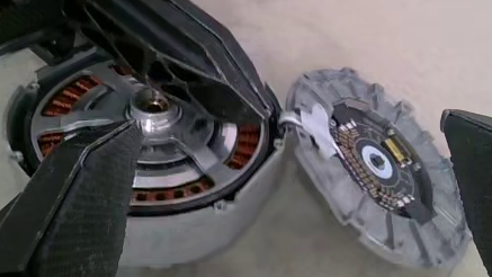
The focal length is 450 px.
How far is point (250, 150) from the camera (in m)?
0.139
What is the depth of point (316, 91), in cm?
18.5
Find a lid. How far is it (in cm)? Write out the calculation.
Pixel: (384, 179)
Opposite edges: (310, 72), (447, 266)
Size in pixels = √((447 - 310)² + (266 - 72)²) = 237 px
Physical size ≈ 9.1 cm
Distance from the camera = focal length × physical size / size in pixels = 450 × 9.1 / 237 = 17.3 cm
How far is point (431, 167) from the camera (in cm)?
17.3
